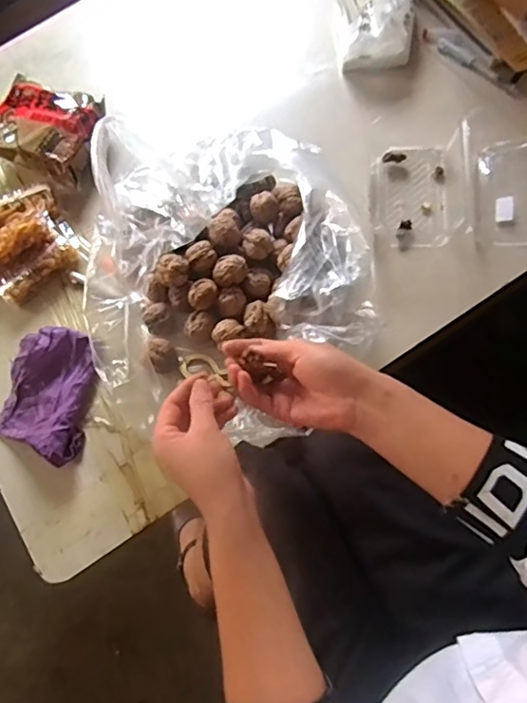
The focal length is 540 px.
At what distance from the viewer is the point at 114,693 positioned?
0.915 meters

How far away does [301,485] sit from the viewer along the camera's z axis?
572 millimetres

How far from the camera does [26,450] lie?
2.054 feet

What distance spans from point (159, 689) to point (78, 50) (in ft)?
3.498

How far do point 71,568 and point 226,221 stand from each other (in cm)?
42.8

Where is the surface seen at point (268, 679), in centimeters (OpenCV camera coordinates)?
(0.3, 23.3, 37.0)

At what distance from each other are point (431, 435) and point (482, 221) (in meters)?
0.362

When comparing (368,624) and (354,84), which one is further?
(354,84)

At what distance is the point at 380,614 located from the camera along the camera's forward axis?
50.8cm

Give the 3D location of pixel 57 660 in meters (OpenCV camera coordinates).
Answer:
(-0.380, 0.570, 0.947)

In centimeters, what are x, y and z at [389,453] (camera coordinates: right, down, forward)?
(10.4, 8.5, 44.7)

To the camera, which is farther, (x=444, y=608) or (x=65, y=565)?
(x=65, y=565)

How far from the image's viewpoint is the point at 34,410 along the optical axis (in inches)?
25.35

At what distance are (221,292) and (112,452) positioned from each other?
0.226 m

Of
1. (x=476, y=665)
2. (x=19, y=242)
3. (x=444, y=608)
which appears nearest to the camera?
(x=476, y=665)

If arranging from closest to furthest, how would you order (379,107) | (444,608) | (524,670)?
(524,670), (444,608), (379,107)

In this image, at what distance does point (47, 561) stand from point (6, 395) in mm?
208

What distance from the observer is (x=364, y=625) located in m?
0.506

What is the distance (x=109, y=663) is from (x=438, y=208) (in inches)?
36.06

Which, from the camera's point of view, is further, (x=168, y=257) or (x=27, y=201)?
(x=27, y=201)

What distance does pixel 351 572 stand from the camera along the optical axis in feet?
1.739

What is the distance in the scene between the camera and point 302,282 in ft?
1.959

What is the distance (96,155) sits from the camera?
0.496m
